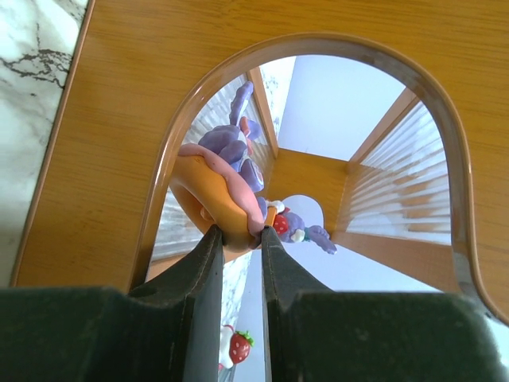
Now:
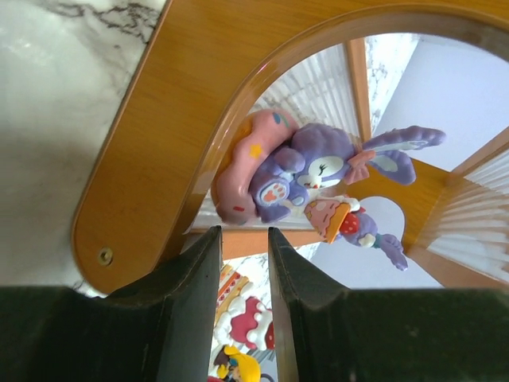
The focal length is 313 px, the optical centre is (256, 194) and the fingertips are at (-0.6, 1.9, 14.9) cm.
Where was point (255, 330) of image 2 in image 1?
[220, 349]
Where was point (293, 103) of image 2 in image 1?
[206, 123]
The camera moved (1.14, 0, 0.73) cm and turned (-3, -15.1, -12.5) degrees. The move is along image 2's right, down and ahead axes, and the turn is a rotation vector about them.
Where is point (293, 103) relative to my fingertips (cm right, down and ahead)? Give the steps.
In image 1: (206, 123)
Lens distortion: small
Corrected for the turn = (206, 123) rotated by (3, 15.1, 12.5) degrees = (307, 105)
Shift in x = 307 − 293 = 14 px
Pixels from centre = 307 − 256 = 51 px
Depth = (focal length × move right − pixels from centre × move ahead) / shift = (313 × 1.14 − 51 × 0.73) / 14 = (356.82 − 37.23) / 14 = 319.59 / 14 = 22.8 cm
Right of the camera = (x − centre x) × depth / focal length = (293 − 256) × 22.8 / 313 = 2.7 cm
Down from the camera = (y − centre y) × depth / focal length = (103 − 194) × 22.8 / 313 = -6.6 cm
Offset = (right, down, depth) − fingertips = (2.7, -6.6, 22.8) − (-0.6, 1.9, 14.9) = (3.3, -8.5, 7.9) cm
Between the fingers? no
